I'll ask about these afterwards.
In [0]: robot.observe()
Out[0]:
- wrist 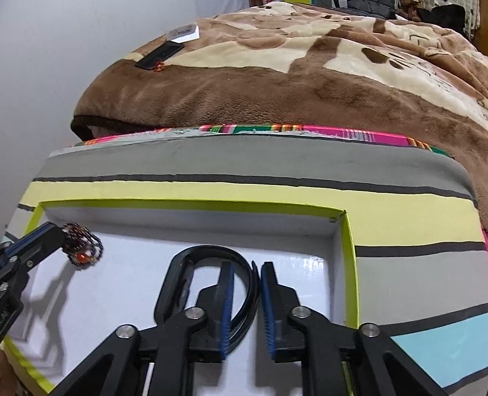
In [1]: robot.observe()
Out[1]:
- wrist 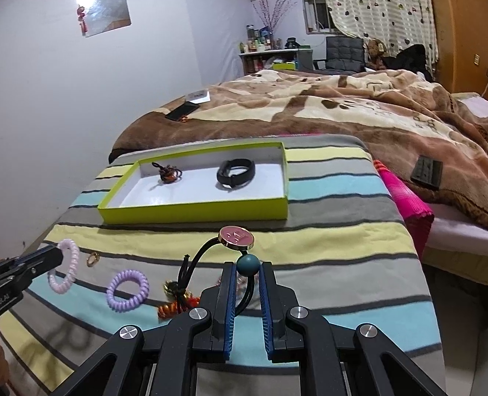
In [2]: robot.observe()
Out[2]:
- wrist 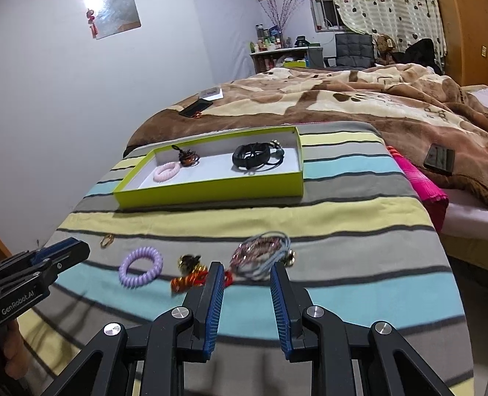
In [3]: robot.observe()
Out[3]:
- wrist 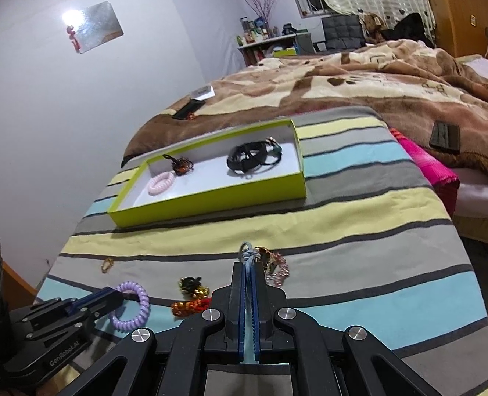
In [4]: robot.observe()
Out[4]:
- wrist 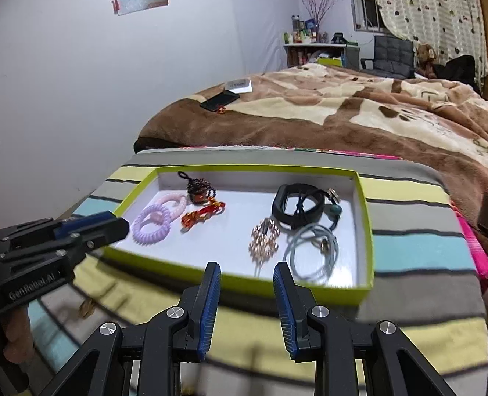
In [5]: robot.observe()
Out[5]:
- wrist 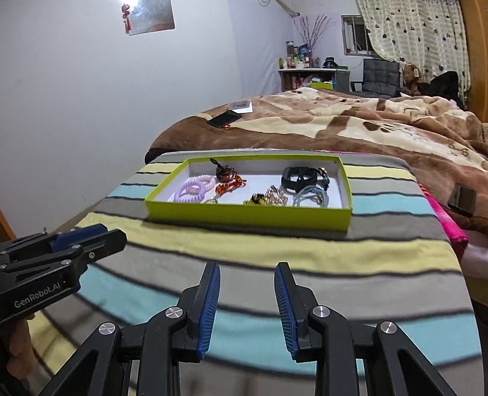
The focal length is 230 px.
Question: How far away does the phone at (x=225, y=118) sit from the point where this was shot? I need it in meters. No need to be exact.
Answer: approx. 0.97 m

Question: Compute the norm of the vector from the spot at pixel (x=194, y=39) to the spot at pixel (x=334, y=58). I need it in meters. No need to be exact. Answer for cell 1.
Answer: approx. 1.47 m

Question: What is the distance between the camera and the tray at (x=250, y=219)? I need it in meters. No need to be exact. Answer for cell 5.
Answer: approx. 0.27 m

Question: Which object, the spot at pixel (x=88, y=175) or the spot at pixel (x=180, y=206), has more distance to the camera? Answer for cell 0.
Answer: the spot at pixel (x=88, y=175)

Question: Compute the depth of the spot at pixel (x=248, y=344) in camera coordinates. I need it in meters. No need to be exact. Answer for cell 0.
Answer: approx. 0.10 m

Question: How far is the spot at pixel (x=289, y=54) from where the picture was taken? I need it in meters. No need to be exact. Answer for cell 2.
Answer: approx. 2.19 m

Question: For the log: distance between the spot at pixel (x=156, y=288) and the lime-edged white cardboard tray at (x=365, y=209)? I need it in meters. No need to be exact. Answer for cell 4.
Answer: approx. 0.21 m

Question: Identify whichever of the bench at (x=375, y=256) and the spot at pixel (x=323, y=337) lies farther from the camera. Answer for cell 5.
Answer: the bench at (x=375, y=256)

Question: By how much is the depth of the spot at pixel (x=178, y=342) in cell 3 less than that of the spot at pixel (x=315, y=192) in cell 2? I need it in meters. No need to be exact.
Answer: 0.20 m

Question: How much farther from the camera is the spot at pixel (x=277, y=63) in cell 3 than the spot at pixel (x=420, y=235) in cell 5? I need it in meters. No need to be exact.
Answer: 1.09 m

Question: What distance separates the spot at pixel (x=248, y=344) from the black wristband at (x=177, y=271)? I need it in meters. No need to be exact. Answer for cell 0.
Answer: approx. 0.06 m

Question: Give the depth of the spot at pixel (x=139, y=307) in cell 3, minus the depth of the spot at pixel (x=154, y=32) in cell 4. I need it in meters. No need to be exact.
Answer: -0.98 m

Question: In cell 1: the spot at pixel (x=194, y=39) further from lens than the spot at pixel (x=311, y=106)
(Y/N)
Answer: Y

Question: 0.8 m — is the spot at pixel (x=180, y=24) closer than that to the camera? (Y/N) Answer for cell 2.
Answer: N

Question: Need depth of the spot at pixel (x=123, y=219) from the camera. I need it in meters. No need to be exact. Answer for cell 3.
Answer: approx. 0.29 m

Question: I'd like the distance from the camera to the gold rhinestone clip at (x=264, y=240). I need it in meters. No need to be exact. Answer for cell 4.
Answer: approx. 0.22 m

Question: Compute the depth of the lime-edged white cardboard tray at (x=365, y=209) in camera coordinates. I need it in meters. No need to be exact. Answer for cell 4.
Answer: approx. 0.19 m

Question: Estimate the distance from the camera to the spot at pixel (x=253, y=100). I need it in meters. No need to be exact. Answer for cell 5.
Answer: approx. 1.14 m

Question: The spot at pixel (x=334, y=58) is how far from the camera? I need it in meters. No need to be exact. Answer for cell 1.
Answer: approx. 1.98 m

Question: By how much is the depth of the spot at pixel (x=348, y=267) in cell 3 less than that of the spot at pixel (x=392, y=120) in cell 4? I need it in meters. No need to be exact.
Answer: 0.40 m

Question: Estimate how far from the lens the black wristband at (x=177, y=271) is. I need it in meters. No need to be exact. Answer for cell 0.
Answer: approx. 0.12 m

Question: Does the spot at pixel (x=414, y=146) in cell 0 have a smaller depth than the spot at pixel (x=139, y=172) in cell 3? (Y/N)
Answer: Y

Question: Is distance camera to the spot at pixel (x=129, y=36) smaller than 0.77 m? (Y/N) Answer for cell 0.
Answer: N

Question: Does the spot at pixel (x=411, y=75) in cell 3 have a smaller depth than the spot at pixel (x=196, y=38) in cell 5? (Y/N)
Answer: Y

